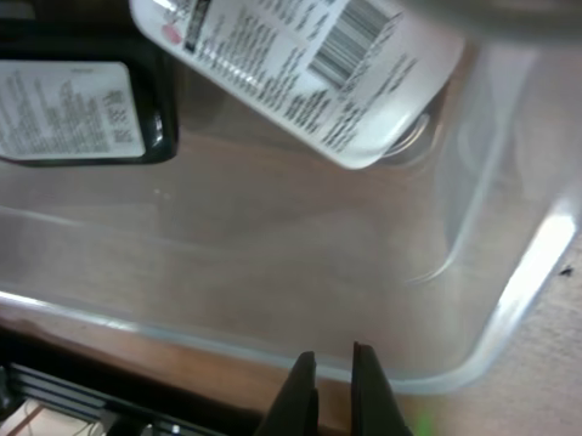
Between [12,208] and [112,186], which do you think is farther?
[12,208]

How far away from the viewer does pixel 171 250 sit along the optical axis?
0.243 meters

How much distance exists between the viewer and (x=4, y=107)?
137 mm

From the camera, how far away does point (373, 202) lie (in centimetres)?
18.5

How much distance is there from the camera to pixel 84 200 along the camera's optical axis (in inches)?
9.37

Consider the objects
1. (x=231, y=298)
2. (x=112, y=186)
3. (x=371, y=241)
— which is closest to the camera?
(x=371, y=241)

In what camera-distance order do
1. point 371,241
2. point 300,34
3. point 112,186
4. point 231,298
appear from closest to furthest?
1. point 300,34
2. point 371,241
3. point 112,186
4. point 231,298

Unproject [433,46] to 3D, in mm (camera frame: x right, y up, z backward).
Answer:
(40, 48, -107)

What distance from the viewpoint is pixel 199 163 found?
0.653ft

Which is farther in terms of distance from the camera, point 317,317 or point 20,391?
point 20,391

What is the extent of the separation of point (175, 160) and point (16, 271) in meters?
0.185

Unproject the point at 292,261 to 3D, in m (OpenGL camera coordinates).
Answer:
(0.001, -0.024, -0.222)

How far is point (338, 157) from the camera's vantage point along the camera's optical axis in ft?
0.451

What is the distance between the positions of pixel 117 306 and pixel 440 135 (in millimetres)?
251

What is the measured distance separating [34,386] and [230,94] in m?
0.326

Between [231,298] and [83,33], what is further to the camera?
[231,298]

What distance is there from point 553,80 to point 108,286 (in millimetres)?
282

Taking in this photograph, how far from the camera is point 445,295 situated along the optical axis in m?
0.208

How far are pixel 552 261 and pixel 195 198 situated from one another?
18.1 centimetres

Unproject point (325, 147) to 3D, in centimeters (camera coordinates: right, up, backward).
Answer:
(1.2, 2.4, -13.6)

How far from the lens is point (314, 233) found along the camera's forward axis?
20.6cm

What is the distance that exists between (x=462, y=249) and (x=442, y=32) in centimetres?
11.4

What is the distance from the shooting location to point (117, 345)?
329 mm
